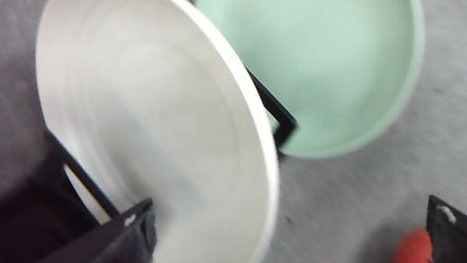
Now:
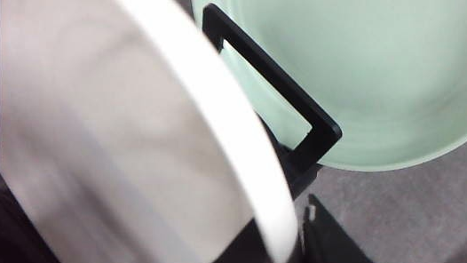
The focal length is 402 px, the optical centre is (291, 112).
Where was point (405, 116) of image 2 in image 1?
[342, 118]
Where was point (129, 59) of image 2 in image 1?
[175, 62]
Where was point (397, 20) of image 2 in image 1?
[337, 54]
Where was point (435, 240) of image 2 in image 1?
[364, 214]
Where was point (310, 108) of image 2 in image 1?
[278, 108]
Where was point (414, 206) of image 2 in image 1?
[349, 190]
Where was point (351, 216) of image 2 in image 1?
[304, 195]
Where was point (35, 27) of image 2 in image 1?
[111, 40]
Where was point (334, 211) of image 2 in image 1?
[291, 191]
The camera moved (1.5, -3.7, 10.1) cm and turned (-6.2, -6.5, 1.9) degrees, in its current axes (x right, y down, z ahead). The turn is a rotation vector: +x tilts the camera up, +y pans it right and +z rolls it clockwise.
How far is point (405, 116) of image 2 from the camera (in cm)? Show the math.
In image 1: (342, 118)
Lens distortion: small
Without the rotation = (342, 118) rotated by (6.2, 6.5, -1.9) degrees = (389, 71)
Parallax in y = 71 - 116 = -45 px
Pixels from centre = 71 - 112 = -41 px
Depth = (focal length × move down - pixels from centre × move ahead) / parallax = (402 × (-3.7) - (-41) × 10.1) / (-45) = (-1487.4 - (-414.1)) / (-45) = -1073.3 / (-45) = 23.9 cm
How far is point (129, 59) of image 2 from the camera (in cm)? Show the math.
In image 1: (175, 62)
Lens distortion: small
Without the rotation = (175, 62) rotated by (6.2, 6.5, -1.9) degrees = (219, 22)
Parallax in x = 219 - 129 = 90 px
Pixels from centre = 219 - 291 = -72 px
Depth = (focal length × move right - pixels from centre × move ahead) / parallax = (402 × 1.5 - (-72) × 10.1) / 90 = (603 - (-727.2)) / 90 = 1330.2 / 90 = 14.8 cm
